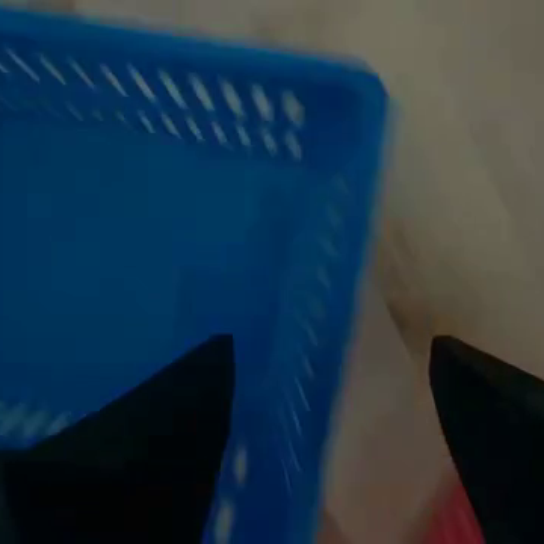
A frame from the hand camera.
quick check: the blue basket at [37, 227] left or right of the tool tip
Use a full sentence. In this image, the blue basket at [37, 227] sits on the gripper's left.
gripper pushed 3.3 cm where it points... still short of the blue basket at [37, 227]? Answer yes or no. yes
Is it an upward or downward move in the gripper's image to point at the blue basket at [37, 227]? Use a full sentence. In the gripper's camera frame, the direction toward the blue basket at [37, 227] is up.
